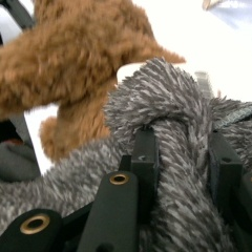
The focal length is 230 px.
From where the camera stands, is the teddy bear at (62,58) or the grey garment at (184,152) closer?
It's the grey garment.

From where the camera stands, is the spot at pixel (249,227) or the spot at pixel (198,119) closer?
It's the spot at pixel (249,227).

From where the camera stands, is the spot at pixel (140,125) or the spot at pixel (196,204) closer?
It's the spot at pixel (196,204).

From where the camera stands, is the spot at pixel (174,226) or the spot at pixel (236,38) closer?
It's the spot at pixel (174,226).

I'd like the distance from the camera to the spot at pixel (102,166). In inches, please.
I'd say 3.8 inches.

Between the teddy bear at (62,58) and the grey garment at (184,152), how far is it in inches?
The distance is about 4.9 inches.

How far is the spot at pixel (249,227) away from the spot at pixel (198,119) in inches?
About 1.7 inches.

